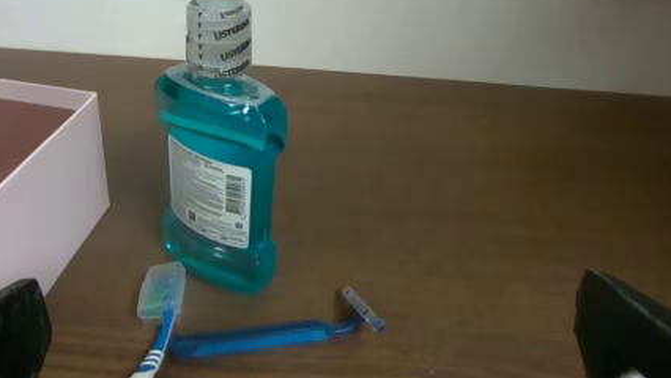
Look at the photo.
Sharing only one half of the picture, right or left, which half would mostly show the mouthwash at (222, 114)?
left
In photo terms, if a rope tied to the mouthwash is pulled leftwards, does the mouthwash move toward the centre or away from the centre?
away from the centre
